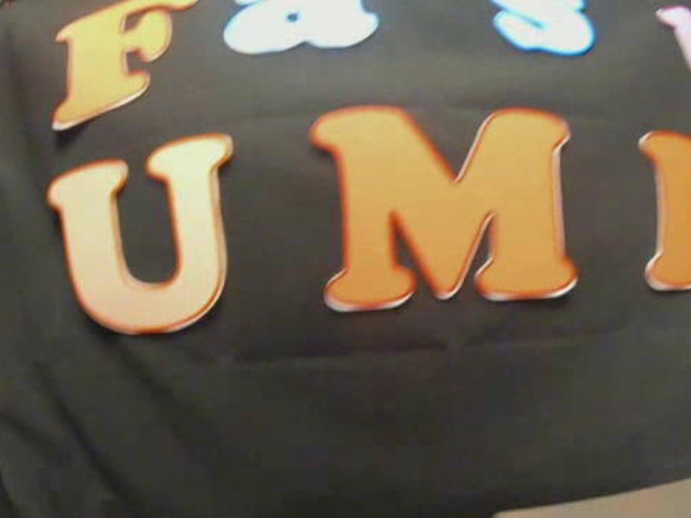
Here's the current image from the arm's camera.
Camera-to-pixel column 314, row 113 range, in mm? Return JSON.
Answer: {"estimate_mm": 581}
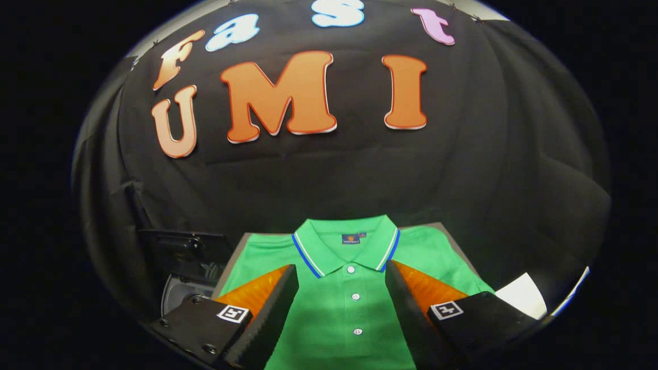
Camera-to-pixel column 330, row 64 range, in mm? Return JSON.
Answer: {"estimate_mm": 451}
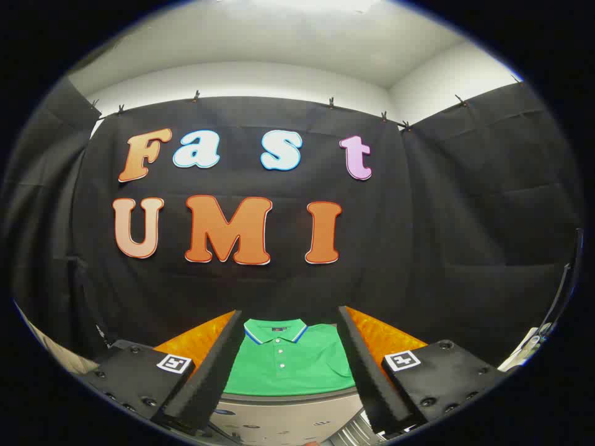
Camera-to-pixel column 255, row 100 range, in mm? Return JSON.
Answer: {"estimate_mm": 887}
